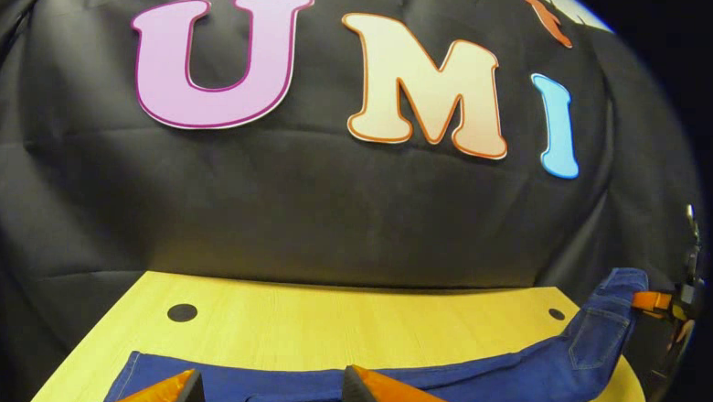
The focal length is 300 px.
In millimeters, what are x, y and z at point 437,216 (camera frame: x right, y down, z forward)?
(156, 28, 547)

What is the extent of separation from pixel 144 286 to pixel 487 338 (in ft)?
2.225

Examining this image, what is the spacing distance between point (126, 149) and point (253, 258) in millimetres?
332

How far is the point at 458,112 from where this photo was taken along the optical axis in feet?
1.659

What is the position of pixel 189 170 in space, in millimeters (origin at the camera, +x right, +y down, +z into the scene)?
(-270, -67, 427)

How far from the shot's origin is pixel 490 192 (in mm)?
566

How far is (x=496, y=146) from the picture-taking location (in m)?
0.542

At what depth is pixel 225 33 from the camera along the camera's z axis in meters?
0.376

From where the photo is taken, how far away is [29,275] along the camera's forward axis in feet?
1.098

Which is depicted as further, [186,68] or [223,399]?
[186,68]

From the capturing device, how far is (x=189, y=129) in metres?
0.406

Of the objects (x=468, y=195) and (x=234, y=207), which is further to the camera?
(x=468, y=195)

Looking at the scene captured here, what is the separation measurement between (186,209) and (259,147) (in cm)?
17.8

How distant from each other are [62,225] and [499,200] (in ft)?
3.018

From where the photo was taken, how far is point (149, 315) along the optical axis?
0.355m

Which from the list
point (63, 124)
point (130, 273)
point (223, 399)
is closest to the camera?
point (223, 399)

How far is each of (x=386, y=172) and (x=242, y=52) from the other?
0.323 m

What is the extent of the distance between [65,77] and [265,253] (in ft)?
1.908

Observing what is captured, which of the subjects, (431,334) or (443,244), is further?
(443,244)

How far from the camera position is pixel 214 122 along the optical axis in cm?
41.0

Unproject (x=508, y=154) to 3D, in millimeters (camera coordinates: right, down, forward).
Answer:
(328, -123, 557)

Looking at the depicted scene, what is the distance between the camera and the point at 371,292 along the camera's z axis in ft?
1.862

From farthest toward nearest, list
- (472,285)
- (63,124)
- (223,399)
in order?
1. (472,285)
2. (63,124)
3. (223,399)
